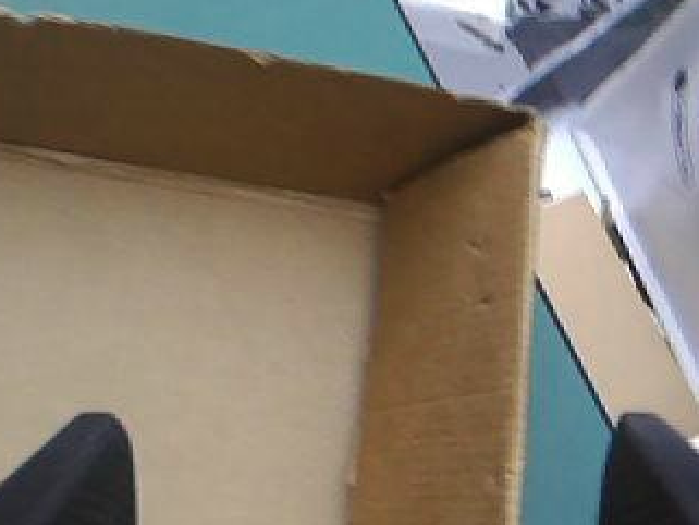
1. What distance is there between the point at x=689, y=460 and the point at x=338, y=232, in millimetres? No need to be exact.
366
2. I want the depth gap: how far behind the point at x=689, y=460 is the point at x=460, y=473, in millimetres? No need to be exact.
254
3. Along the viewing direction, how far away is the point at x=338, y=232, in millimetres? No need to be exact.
469
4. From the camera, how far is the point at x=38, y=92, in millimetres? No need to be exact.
419
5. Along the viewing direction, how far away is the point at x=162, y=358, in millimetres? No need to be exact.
446
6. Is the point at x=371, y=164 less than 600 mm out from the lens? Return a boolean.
true
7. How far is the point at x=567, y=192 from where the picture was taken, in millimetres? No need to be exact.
638
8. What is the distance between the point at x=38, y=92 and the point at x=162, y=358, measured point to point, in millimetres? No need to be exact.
118
